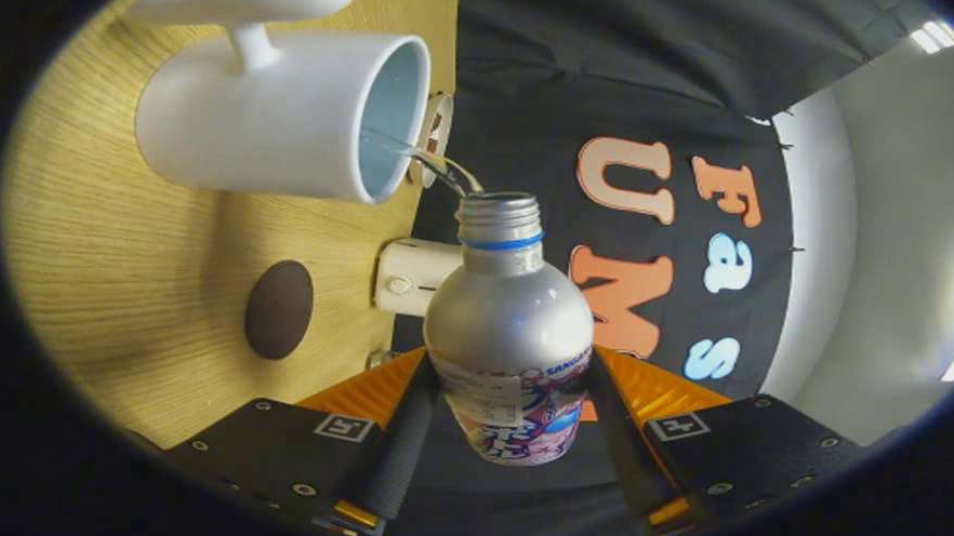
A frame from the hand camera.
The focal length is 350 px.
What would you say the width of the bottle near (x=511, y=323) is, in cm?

Roughly 6.0 cm.

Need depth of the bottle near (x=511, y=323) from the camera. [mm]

That's 108 mm.

